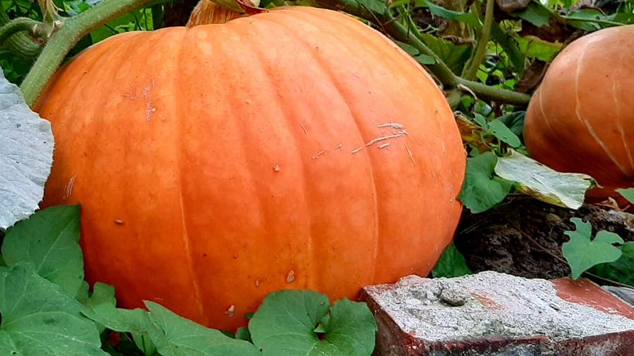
Is the large orange pumpkin located at (253, 160) more than 21 centimetres wide, edge to edge?

Yes

I want to know how far the weathered brick located at (508, 340) is from the camera. Measure in cm.

Depth: 81.3 centimetres.

